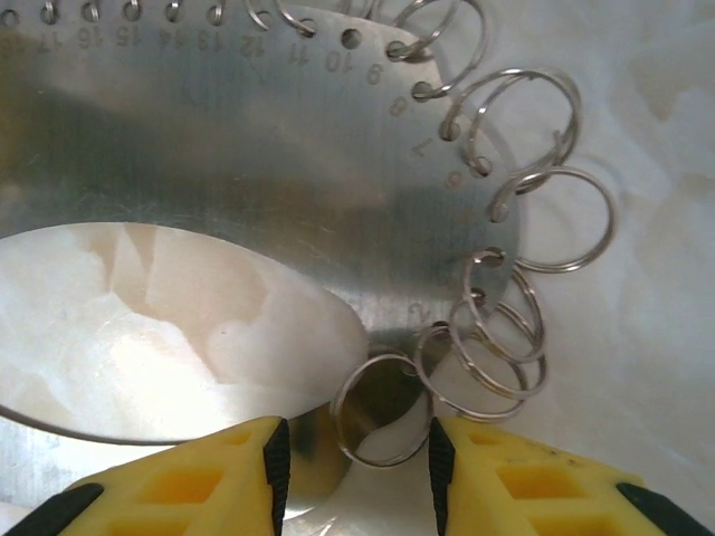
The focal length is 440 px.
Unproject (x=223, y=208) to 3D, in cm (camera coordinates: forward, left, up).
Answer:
(10.0, 3.0, 1.5)

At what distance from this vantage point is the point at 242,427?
0.277ft

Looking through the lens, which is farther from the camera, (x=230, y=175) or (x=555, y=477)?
(x=230, y=175)

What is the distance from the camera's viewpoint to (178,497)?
0.071m

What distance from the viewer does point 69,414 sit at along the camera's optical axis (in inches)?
4.11

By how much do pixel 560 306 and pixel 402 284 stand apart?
0.111ft

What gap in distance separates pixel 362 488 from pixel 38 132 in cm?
11.1

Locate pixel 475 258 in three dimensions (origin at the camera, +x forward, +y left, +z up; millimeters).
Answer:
(95, -25, 3)

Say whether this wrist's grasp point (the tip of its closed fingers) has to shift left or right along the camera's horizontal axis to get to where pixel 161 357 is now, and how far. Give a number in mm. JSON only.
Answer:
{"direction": "left", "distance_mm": 46}

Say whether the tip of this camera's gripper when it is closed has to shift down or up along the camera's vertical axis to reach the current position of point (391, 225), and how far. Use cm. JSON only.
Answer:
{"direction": "up", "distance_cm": 4.6}

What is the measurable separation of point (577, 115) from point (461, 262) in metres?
0.039

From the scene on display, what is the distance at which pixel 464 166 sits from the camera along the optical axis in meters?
0.094

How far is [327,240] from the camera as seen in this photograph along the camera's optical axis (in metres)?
0.098

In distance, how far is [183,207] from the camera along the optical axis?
0.330 ft

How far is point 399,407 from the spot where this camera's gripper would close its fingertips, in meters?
0.011

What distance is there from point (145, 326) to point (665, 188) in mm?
118

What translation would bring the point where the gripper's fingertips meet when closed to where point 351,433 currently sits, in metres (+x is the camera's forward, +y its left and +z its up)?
(0.004, 0.002, -0.001)

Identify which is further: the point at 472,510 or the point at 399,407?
the point at 399,407

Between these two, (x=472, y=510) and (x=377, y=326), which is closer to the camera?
(x=472, y=510)

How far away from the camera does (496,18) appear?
93 millimetres

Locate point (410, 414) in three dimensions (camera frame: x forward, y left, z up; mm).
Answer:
(97, -12, -31)

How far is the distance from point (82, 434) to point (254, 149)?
79 millimetres

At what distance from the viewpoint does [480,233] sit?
3.71 inches

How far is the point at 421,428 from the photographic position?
0.096 m

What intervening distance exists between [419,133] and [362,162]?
0.045 feet
